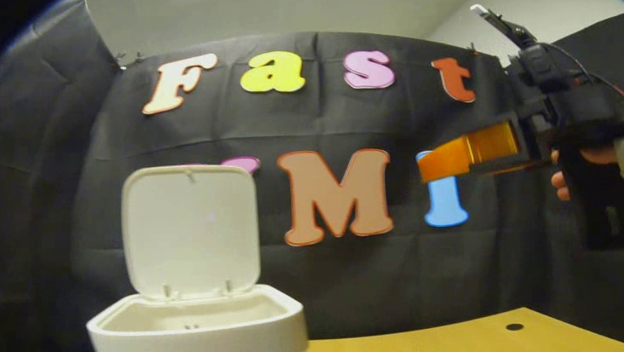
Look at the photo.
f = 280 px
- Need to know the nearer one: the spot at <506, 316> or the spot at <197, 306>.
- The spot at <197, 306>
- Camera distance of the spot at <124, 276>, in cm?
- 68 cm
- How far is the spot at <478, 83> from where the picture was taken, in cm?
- 84 cm
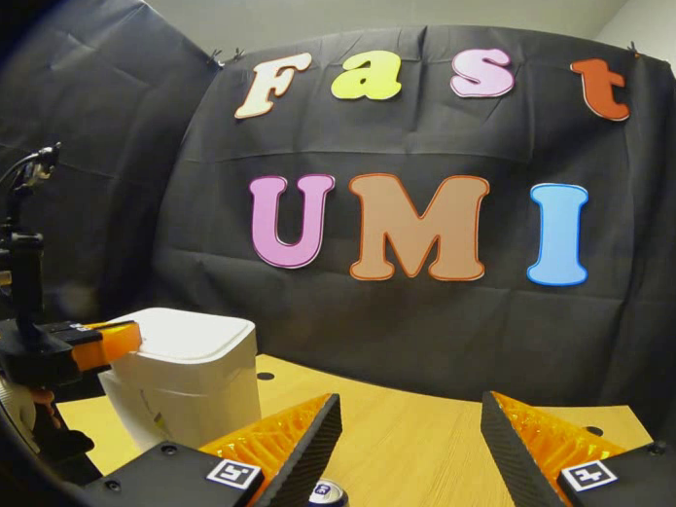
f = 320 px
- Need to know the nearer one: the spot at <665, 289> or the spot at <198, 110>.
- The spot at <665, 289>
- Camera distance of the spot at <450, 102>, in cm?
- 79 cm
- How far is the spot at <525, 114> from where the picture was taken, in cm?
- 70 cm
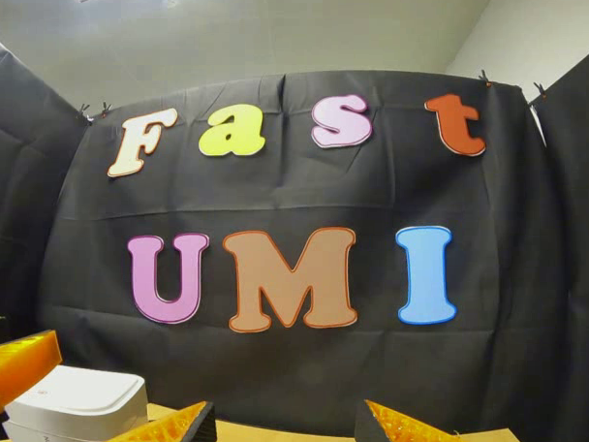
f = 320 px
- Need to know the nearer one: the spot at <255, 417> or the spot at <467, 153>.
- The spot at <255, 417>
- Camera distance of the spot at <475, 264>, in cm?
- 76 cm
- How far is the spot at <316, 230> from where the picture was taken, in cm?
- 85 cm
